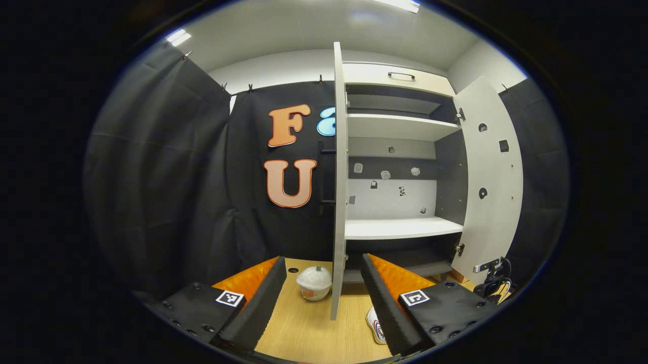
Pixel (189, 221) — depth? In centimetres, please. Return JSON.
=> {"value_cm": 62.0}
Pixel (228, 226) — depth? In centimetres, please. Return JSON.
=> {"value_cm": 84.3}
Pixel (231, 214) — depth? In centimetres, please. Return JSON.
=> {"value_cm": 89.2}
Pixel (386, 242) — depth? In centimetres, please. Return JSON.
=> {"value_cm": 73.7}
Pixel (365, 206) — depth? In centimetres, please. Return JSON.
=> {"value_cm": 80.6}
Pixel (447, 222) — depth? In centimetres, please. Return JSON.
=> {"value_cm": 55.4}
